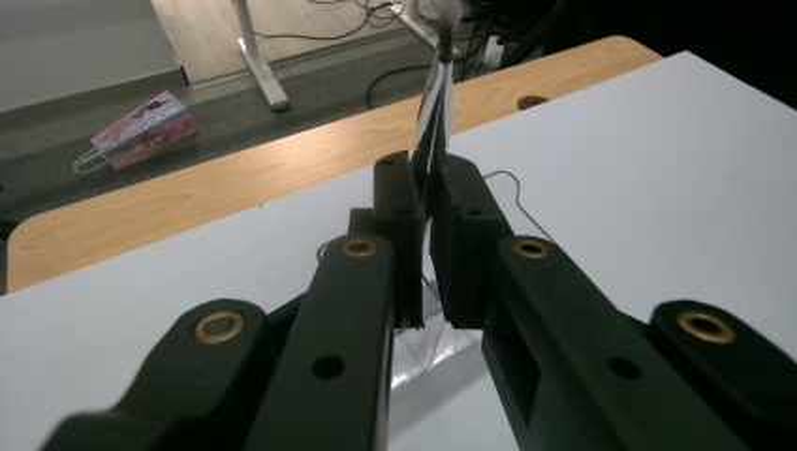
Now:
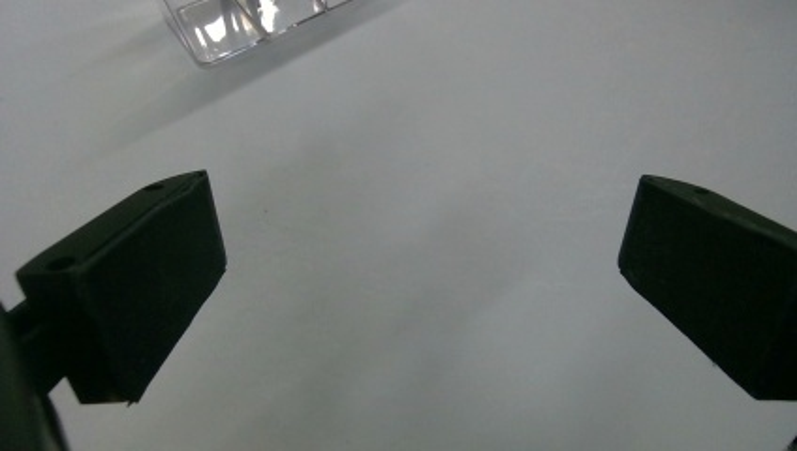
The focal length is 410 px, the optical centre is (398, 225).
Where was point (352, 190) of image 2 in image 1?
out of view
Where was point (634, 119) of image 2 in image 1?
out of view
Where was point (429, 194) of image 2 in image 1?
out of view
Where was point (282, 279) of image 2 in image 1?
out of view
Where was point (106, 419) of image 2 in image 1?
out of view
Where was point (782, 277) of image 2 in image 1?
on the gripper
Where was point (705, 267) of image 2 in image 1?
on the gripper
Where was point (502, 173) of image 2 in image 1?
out of view
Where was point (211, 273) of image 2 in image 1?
on the gripper
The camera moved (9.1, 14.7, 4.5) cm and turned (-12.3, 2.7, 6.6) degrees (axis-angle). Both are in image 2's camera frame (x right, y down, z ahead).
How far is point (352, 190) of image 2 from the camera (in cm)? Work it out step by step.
Match in image 1: out of view, so can't triangulate
Depth ≈ 19.9 cm
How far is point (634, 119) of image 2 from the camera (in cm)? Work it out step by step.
Match in image 1: out of view, so can't triangulate
Depth ≈ 22.3 cm
